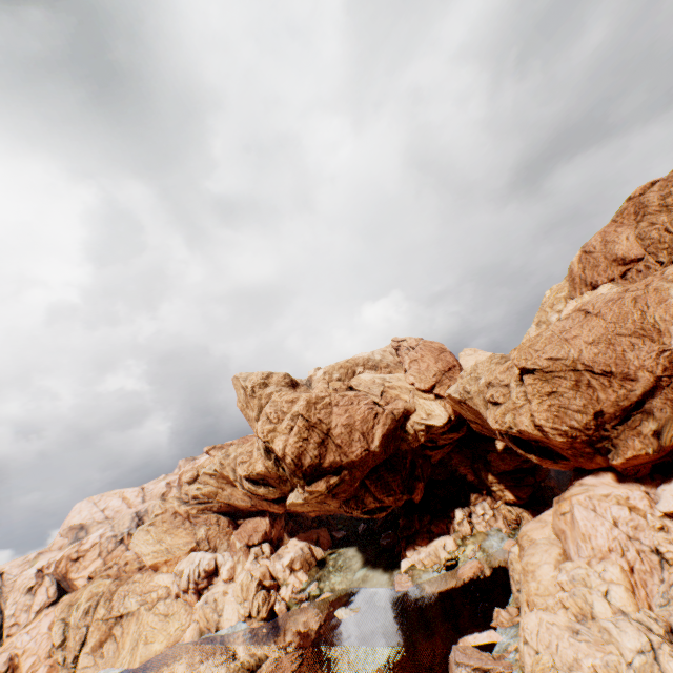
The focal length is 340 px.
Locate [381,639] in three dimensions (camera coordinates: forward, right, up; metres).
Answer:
(41.28, 5.48, -37.22)

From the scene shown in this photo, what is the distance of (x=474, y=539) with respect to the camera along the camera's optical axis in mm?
59438

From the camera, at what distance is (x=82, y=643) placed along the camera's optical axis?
68812mm

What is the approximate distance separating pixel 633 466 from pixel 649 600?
1051 centimetres

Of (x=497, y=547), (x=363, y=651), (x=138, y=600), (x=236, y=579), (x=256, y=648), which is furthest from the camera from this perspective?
(x=138, y=600)

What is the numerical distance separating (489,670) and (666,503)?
2055cm

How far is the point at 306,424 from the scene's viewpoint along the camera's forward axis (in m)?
52.9

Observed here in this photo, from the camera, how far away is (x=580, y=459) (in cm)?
3381

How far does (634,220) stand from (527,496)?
51.1 meters

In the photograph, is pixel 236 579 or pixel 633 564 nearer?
pixel 633 564

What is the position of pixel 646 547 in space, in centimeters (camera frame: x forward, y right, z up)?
(2811, 2587, -1761)

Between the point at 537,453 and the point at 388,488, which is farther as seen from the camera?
the point at 388,488

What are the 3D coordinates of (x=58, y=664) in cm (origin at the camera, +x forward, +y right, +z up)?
(7269, -6008, -7076)

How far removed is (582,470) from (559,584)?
15320mm

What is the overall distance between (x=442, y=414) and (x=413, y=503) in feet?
73.5

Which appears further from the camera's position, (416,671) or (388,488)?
(388,488)

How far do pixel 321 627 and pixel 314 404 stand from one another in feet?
109

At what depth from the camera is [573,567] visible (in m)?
27.2

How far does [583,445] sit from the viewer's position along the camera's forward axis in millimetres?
32531

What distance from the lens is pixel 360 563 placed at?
69125mm

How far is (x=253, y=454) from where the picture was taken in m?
73.4

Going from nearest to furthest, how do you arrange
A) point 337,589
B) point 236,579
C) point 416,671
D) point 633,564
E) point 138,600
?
point 633,564 < point 416,671 < point 337,589 < point 236,579 < point 138,600

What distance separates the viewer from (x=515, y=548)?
3562 centimetres
